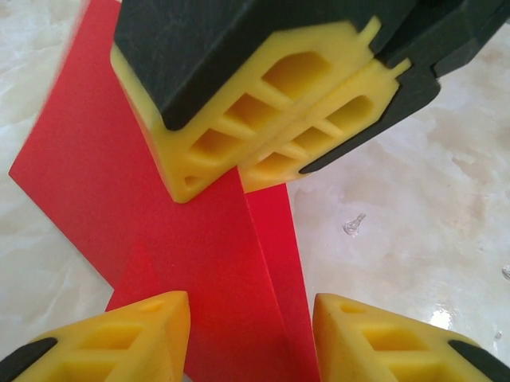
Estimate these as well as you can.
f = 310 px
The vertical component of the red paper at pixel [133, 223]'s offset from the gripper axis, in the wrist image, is 2 centimeters up.
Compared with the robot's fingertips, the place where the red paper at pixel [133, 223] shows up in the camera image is higher.
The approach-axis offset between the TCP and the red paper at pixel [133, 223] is 2 centimeters.
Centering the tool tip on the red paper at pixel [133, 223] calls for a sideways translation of 4 centimeters to the left.
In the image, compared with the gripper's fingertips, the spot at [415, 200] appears higher.
